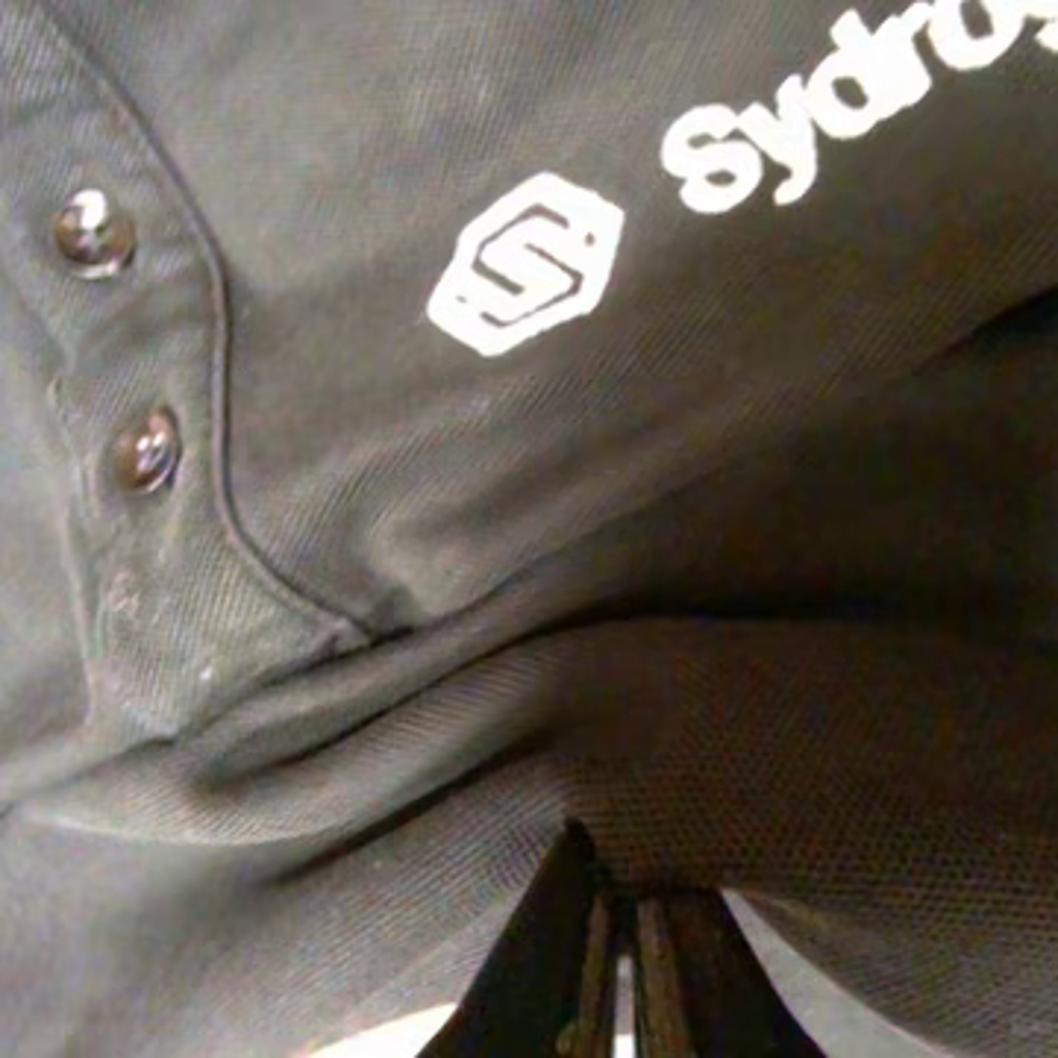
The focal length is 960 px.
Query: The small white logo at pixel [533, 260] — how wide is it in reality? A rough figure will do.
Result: 18mm
